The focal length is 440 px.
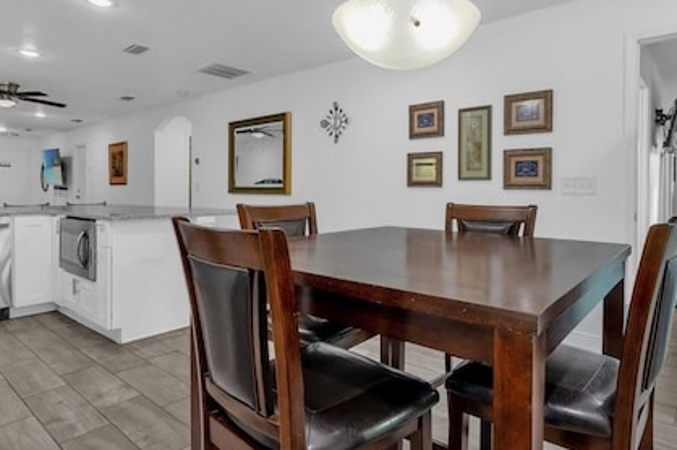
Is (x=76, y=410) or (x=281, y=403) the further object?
(x=76, y=410)

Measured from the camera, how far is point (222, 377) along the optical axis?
1.07 m

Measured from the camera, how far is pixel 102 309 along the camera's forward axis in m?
3.30

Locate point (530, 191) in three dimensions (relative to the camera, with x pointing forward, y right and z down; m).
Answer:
(3.17, 1.42, -0.25)

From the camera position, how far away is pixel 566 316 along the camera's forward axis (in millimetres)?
990

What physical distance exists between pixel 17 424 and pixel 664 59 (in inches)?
220

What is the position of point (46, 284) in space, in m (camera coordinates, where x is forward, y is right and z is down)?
(4.07, -2.51, 0.49)

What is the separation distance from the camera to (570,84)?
9.56 ft

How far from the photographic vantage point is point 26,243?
3914 millimetres

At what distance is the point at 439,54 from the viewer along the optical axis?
1550mm

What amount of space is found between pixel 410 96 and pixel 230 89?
2.80m

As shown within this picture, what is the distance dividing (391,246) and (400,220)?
240 cm

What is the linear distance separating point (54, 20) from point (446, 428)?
3904mm

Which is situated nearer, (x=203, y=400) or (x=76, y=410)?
(x=203, y=400)

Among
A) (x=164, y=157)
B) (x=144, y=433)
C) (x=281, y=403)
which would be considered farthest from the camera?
(x=164, y=157)

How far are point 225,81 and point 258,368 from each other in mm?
4959

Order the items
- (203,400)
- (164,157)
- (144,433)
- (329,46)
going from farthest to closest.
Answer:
(164,157), (329,46), (144,433), (203,400)

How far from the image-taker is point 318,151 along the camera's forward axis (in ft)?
15.3

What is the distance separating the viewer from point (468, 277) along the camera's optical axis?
1.07 meters

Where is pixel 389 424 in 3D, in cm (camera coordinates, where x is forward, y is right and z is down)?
(105, 12, 46)

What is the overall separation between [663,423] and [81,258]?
3808 millimetres

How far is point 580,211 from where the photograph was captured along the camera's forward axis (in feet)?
9.67

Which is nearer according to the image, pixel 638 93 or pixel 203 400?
pixel 203 400
